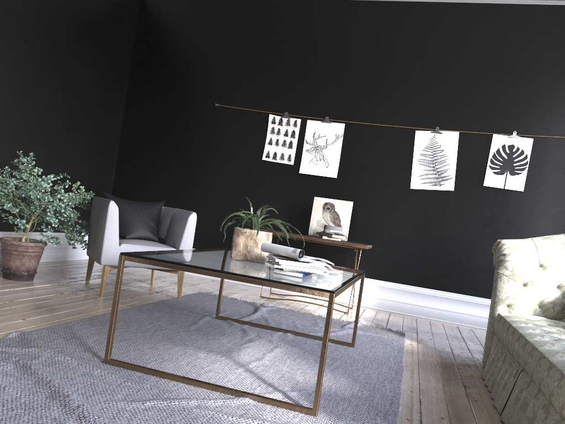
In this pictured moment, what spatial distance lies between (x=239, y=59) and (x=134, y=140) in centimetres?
174

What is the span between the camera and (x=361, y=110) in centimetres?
568

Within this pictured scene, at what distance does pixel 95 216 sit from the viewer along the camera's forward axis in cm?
438

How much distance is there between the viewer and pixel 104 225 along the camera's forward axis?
404 cm

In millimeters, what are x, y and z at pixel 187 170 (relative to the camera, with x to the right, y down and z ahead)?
(-1204, -655, 6226)

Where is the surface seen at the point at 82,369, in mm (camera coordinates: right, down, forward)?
(-945, 695, 2311)

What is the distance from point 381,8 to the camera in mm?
5663

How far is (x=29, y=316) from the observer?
3.12 metres

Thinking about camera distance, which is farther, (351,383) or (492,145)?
(492,145)

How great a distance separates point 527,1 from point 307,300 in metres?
4.00

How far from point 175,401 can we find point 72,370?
22.4 inches

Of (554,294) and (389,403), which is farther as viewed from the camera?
(554,294)

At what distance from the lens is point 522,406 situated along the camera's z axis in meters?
2.26

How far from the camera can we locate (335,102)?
5764 millimetres

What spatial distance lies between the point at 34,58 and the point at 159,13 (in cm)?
204

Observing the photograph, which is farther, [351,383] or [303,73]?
[303,73]

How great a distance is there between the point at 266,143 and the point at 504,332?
12.1 feet

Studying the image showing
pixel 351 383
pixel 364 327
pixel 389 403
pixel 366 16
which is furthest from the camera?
pixel 366 16

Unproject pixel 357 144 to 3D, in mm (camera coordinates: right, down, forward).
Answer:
(874, -892, 5680)

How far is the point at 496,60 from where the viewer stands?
5322 mm

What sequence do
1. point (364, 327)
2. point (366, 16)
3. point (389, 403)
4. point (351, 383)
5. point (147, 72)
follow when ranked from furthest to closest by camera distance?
point (147, 72) → point (366, 16) → point (364, 327) → point (351, 383) → point (389, 403)

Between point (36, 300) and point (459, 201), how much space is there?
423 cm

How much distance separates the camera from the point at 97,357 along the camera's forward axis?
8.25ft
